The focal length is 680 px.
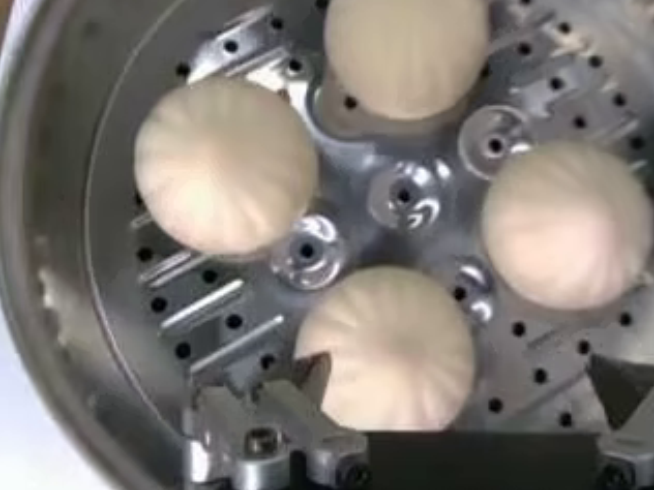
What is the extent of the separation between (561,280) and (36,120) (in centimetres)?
21.4

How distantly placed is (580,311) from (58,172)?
9.13 inches

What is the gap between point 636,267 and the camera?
27.3 cm

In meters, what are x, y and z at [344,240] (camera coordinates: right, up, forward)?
(0.009, 0.002, 0.313)

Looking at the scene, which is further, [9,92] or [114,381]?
[114,381]

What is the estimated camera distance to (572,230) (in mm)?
265

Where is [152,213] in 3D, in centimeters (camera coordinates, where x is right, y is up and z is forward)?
(-7.1, 1.3, 29.5)

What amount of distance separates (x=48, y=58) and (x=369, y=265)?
0.153m

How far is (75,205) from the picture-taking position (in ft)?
0.997

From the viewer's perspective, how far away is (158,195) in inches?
11.24

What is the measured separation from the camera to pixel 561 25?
1.056ft

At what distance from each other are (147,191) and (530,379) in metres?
0.184

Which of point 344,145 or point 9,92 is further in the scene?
point 344,145

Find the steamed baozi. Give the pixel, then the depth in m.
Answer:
[385, 348], 0.262 m

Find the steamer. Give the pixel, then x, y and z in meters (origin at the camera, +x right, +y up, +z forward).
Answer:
(71,94), at (-0.103, 0.062, 0.293)

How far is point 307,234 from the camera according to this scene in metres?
0.314

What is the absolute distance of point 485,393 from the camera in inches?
11.89

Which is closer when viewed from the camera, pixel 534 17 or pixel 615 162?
pixel 615 162

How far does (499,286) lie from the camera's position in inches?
12.04
